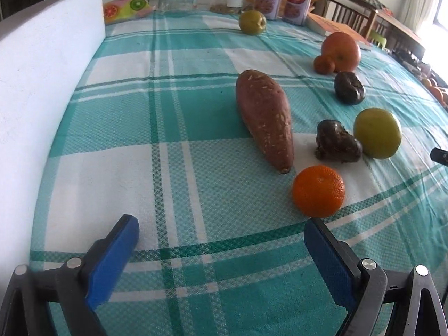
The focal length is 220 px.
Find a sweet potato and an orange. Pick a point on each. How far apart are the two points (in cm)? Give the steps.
Sweet potato: pixel (262, 101), depth: about 14.8 cm
Orange: pixel (318, 188), depth: about 11.5 cm
Difference in the image plane: about 6.4 cm
Depth difference = 14.8 - 11.5 = 3.3 cm
Total distance = sqrt(difference in the image plane^2 + depth difference^2) = sqrt(6.4^2 + 3.3^2) = 7.2 cm
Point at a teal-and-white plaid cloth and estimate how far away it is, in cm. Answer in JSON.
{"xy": [222, 293], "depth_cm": 9.6}
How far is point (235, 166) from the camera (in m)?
0.148
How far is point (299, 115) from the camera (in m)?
0.196
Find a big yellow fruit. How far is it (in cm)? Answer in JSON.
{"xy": [376, 130], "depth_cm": 15.2}
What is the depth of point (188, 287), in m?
0.096
